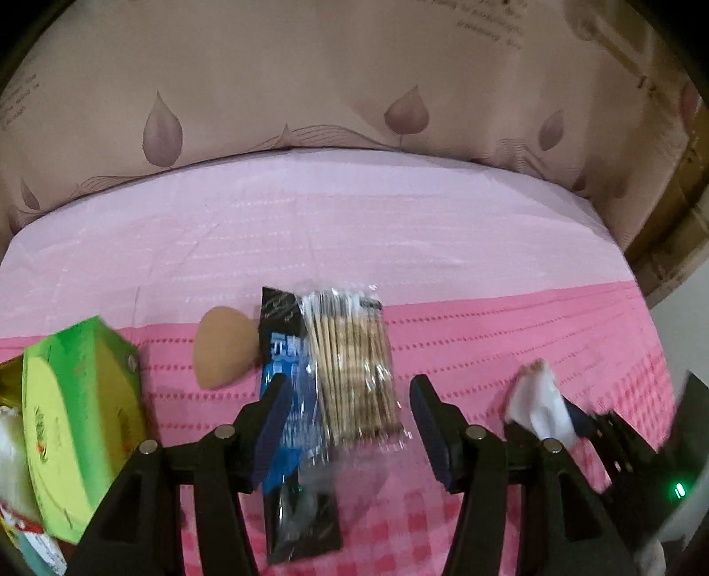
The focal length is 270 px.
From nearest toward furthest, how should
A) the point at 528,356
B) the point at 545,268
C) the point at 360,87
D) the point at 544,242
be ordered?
1. the point at 528,356
2. the point at 360,87
3. the point at 545,268
4. the point at 544,242

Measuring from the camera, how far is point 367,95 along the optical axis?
226mm

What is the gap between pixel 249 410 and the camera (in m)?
0.088

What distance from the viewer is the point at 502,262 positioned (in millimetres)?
239

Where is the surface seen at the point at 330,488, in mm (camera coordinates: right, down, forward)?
(-10, 100, 124)

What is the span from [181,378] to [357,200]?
21.6cm

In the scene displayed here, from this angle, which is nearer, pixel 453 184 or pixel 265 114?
pixel 265 114

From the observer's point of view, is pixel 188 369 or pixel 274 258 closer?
pixel 188 369

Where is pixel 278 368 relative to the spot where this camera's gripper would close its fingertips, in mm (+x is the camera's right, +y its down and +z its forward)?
(-38, 0, 11)

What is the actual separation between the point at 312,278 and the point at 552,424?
20.5 centimetres

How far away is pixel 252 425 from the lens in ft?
0.261

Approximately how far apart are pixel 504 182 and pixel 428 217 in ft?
0.594

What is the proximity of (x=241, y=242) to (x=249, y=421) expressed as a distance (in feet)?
0.553

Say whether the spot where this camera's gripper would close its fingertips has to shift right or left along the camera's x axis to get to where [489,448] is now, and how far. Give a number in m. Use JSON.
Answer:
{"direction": "right", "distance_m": 0.042}

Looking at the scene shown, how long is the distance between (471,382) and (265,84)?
12.80 inches

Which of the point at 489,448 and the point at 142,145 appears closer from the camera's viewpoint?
the point at 489,448

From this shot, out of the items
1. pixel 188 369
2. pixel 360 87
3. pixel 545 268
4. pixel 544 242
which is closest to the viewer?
pixel 188 369

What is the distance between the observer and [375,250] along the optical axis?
223 millimetres

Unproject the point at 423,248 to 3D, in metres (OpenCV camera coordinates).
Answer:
(0.066, -0.050, 0.231)

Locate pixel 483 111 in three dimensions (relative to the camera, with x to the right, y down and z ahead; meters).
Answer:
(0.157, -0.226, 0.230)

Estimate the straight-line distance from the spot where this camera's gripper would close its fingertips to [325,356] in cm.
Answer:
2.6

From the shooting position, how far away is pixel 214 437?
70 millimetres

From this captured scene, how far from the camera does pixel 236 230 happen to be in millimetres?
216

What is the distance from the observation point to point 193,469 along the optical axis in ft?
0.201

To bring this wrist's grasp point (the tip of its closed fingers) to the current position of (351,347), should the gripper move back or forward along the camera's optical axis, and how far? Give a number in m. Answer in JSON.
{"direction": "forward", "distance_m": 0.027}

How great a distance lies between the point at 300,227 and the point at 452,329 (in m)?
0.150

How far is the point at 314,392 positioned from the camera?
0.468 feet
